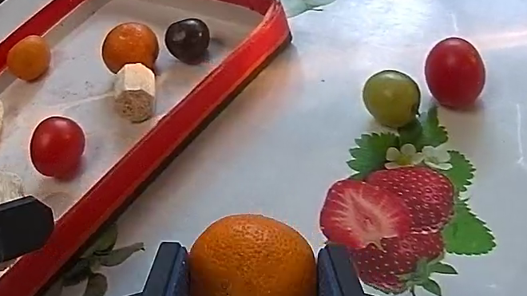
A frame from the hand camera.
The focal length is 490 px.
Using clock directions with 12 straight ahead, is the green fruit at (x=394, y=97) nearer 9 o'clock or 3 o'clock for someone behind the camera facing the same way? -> 3 o'clock
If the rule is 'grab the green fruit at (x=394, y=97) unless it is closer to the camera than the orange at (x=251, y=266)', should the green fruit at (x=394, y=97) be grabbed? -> yes
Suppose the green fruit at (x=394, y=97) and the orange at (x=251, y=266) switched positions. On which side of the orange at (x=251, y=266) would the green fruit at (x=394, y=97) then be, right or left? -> left
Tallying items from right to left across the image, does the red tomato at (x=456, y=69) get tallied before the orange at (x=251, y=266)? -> yes
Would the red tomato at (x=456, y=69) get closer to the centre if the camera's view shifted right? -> yes
